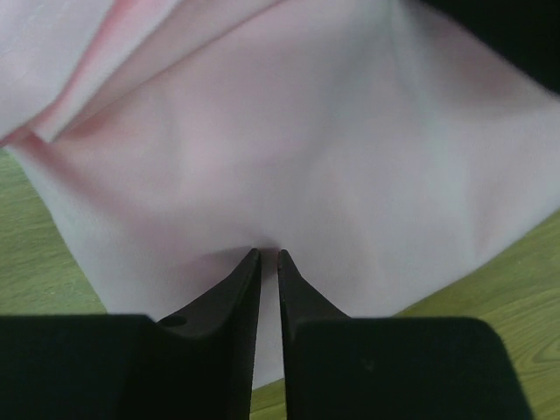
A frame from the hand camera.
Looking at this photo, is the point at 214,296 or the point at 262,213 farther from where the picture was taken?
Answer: The point at 262,213.
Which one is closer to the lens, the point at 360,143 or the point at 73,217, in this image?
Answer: The point at 73,217.
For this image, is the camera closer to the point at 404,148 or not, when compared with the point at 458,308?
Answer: Yes.
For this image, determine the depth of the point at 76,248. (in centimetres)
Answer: Around 13.4 cm.
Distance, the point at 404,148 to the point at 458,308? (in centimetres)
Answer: Around 10.5 cm.
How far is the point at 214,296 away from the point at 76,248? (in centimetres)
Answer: Around 7.5 cm.
